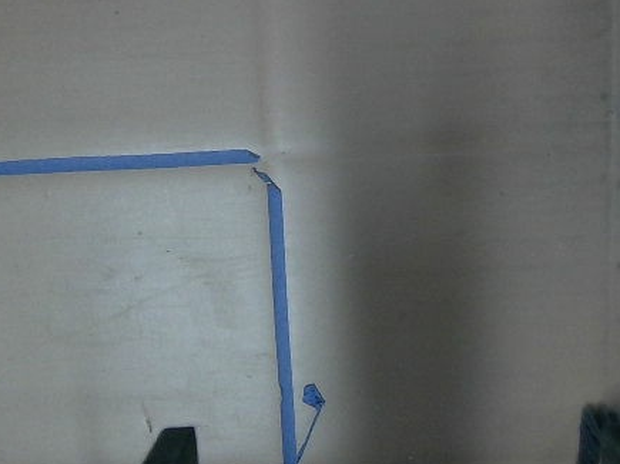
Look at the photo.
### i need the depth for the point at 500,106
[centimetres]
About 45.0 centimetres.

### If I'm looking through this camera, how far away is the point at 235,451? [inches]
I'd say 19.8 inches.

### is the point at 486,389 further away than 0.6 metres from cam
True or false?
false

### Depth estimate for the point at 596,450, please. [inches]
Roughly 19.2 inches from the viewpoint.

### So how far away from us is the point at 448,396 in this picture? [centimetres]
Close to 48.8 centimetres.

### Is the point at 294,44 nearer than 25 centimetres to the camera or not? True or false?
false

